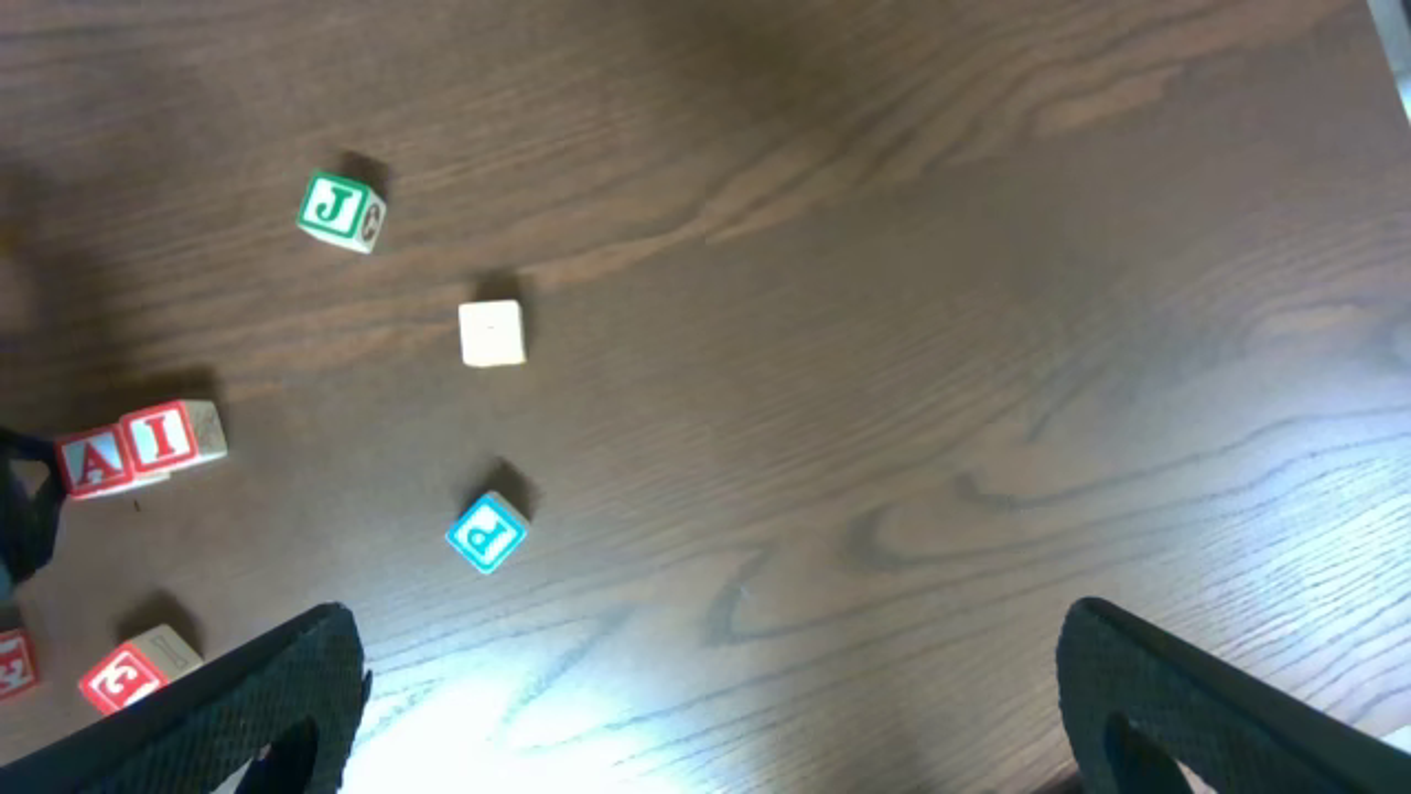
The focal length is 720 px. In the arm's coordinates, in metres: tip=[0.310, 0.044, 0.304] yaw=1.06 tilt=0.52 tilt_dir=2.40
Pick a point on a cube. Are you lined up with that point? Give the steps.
Cube: at (155, 658)
Going straight down, the gripper lands at: (625, 498)
Gap right in the image: about -0.229 m
Gap up in the image: about -0.077 m
Image right, in the arm's axes = (cos(yaw), sin(yaw)) = (cos(1.06), sin(1.06)) = (0.489, 0.872)
Image up, in the arm's axes = (-sin(yaw), cos(yaw)) = (-0.872, 0.489)
Move = gap right * image right + gap up * image up = -0.229 * (0.489, 0.872) + (-0.077) * (-0.872, 0.489) = (-0.045, -0.237) m
Target = tip + move = (0.310, 0.044) + (-0.045, -0.237) = (0.265, -0.193) m
Distance to move = sqrt((-0.045)^2 + (-0.237)^2) = 0.241 m
Lined up (within 0.02 m)? 0.241 >= 0.02, so no
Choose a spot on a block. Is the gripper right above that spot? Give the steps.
Block: at (340, 210)
Going straight down, the gripper lands at: (625, 498)
Gap right in the image: about -0.148 m
Gap up in the image: about 0.147 m
Image right, in the arm's axes = (cos(yaw), sin(yaw)) = (cos(1.06), sin(1.06)) = (0.489, 0.872)
Image up, in the arm's axes = (-sin(yaw), cos(yaw)) = (-0.872, 0.489)
Move = gap right * image right + gap up * image up = -0.148 * (0.489, 0.872) + 0.147 * (-0.872, 0.489) = (-0.201, -0.057) m
Target = tip + move = (0.310, 0.044) + (-0.201, -0.057) = (0.109, -0.013) m
Distance to move = sqrt((-0.201)^2 + (-0.057)^2) = 0.209 m
Lined up (within 0.02 m)? 0.209 >= 0.02, so no
